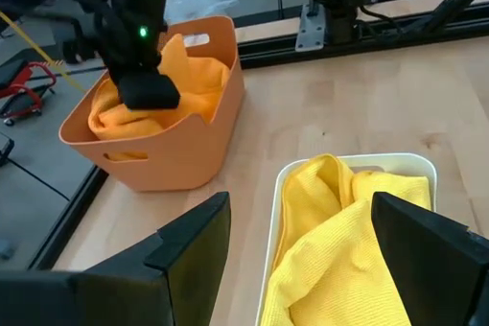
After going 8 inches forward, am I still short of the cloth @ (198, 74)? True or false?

true

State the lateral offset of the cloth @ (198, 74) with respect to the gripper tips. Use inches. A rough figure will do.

Should be 5 inches left.

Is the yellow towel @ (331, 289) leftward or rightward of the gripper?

That's right.

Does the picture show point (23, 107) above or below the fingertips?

Point (23, 107) appears above the fingertips in the picture.

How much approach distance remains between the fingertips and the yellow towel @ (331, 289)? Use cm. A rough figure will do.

Something like 9 centimetres.

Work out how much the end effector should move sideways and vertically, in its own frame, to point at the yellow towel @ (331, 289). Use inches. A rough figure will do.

Move 1 inch right and 5 inches down.

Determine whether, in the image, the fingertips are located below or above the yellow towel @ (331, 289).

The fingertips appear above the yellow towel @ (331, 289) in the image.

